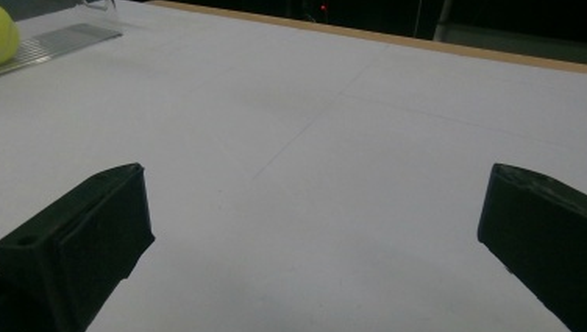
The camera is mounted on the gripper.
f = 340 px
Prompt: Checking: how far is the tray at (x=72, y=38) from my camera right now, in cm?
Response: Roughly 37.9cm.

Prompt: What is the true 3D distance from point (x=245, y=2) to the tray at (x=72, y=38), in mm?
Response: They're about 1170mm apart.

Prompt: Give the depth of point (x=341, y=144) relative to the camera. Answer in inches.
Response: I'd say 9.5in.

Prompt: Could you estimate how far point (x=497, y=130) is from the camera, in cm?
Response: Its depth is about 25.7cm.

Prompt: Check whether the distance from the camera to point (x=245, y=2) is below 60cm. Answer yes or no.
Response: No.

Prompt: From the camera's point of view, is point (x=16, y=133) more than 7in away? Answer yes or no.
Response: Yes.

